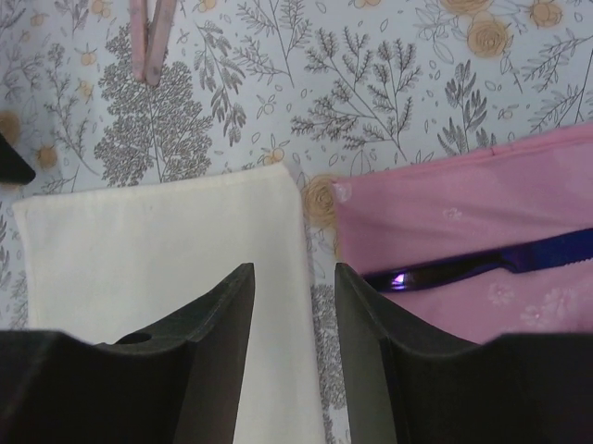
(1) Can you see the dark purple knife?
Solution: yes
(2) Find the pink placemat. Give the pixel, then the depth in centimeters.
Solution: (463, 212), 24 centimeters
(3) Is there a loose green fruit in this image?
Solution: no
